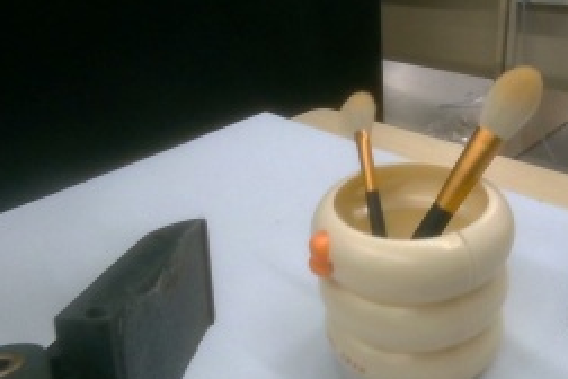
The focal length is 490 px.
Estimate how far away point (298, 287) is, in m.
0.353
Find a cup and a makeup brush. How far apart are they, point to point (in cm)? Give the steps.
Cup: at (411, 292), depth: about 22.2 cm
Makeup brush: at (510, 104), depth: about 24.1 cm
Offset across the image: about 10.3 cm
Depth offset = 24.1 - 22.2 = 1.9 cm
Straight-line distance = sqrt(offset across the image^2 + depth offset^2) = sqrt(10.3^2 + 1.9^2) = 10.5 cm
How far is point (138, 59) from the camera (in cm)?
56.8
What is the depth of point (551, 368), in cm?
27.6
